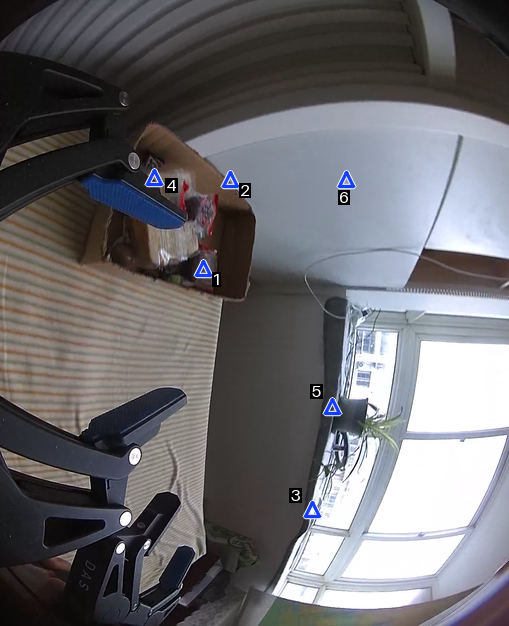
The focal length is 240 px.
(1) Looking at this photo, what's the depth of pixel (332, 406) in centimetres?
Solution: 67.8
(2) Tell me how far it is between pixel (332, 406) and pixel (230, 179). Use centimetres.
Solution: 68.1
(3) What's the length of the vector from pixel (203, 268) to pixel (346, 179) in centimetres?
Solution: 23.1
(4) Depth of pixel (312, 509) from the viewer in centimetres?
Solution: 66.1
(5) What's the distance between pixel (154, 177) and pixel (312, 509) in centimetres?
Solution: 107.1
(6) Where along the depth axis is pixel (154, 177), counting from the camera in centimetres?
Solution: 20.8
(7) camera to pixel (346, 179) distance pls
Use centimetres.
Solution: 26.9
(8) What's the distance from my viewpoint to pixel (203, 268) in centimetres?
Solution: 32.0
